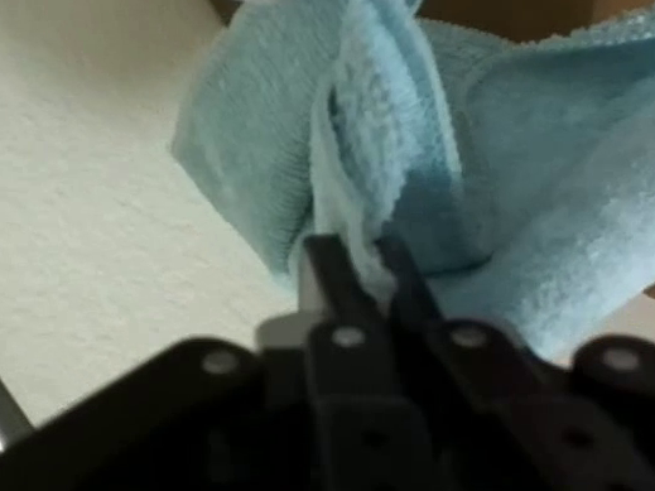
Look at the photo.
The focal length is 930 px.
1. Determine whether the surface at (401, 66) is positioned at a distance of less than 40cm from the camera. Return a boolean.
True
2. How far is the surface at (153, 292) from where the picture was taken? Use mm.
365mm
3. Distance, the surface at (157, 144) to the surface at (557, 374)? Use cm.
28.2cm
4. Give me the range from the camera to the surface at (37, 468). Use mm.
97mm
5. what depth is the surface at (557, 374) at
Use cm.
13.1cm
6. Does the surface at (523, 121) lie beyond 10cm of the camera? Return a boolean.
True
